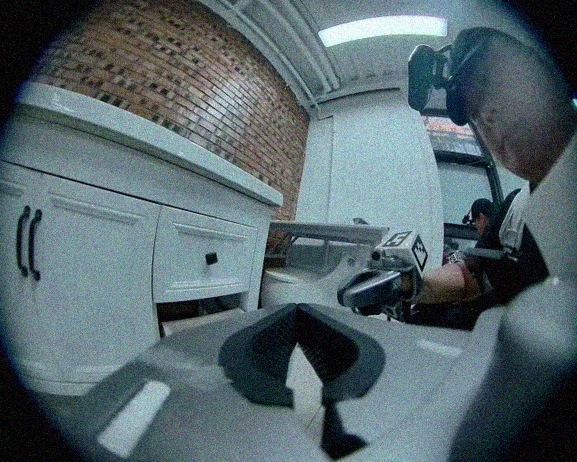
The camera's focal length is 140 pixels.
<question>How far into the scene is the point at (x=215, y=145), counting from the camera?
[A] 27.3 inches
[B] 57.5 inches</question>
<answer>[A]</answer>
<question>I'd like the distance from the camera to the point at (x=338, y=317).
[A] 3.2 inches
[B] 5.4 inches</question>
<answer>[A]</answer>
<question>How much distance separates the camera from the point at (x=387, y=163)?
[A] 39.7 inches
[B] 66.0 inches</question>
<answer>[A]</answer>
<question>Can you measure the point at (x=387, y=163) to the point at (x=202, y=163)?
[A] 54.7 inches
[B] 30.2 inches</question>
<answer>[A]</answer>
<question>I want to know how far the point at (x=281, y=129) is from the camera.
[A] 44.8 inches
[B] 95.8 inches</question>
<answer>[A]</answer>
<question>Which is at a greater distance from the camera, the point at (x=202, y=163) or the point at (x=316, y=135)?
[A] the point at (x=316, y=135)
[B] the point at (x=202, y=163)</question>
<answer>[A]</answer>
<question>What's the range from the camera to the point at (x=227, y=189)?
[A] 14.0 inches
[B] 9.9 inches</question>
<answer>[A]</answer>
